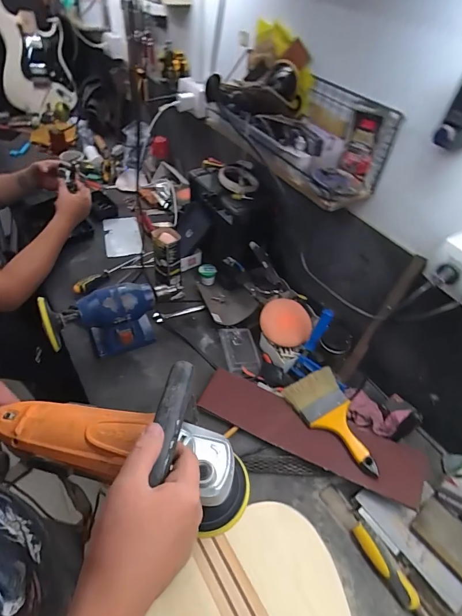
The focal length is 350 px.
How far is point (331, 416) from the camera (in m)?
0.681
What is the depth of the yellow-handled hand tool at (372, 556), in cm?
58.7
